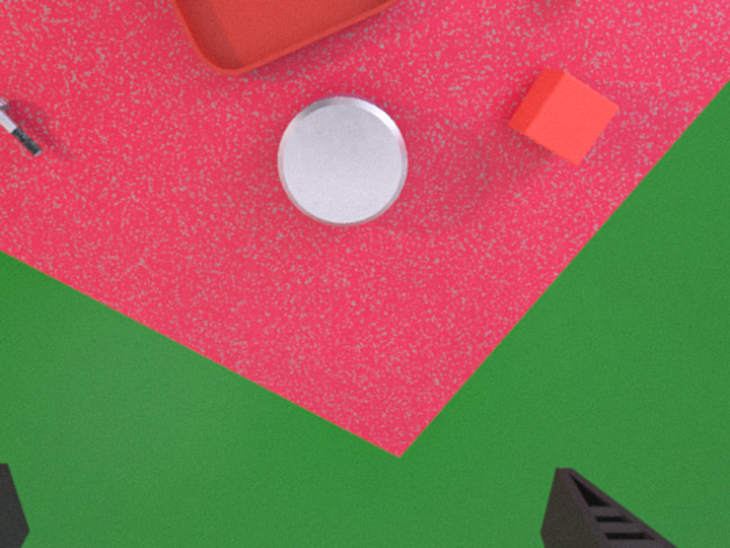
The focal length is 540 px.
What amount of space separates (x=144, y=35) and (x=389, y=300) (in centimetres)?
25.2

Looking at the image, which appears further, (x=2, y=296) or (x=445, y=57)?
(x=2, y=296)

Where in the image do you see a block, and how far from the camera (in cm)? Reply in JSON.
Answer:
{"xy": [563, 115], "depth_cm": 33.3}

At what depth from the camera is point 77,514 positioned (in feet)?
4.596

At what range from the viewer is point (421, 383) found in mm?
461

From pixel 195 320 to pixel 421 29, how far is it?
0.897 ft

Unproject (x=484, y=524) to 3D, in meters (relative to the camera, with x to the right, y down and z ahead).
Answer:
(0.314, 0.659, 1.430)

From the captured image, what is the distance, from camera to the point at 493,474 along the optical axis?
4.469ft

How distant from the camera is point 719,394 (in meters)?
1.271

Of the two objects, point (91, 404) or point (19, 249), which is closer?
point (19, 249)

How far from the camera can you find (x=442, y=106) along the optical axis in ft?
1.217

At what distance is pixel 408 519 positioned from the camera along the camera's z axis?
1.420 metres

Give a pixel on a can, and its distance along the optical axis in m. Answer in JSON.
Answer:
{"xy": [343, 159], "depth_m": 0.350}

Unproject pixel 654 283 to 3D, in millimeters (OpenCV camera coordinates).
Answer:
(616, 21, 1155)

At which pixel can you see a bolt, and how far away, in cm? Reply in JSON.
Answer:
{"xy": [17, 130], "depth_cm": 36.3}

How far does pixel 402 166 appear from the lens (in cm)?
35.2

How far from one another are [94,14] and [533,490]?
139.9cm

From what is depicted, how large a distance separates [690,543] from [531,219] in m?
1.513

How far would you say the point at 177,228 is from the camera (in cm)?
40.4

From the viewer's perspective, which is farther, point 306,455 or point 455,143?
point 306,455
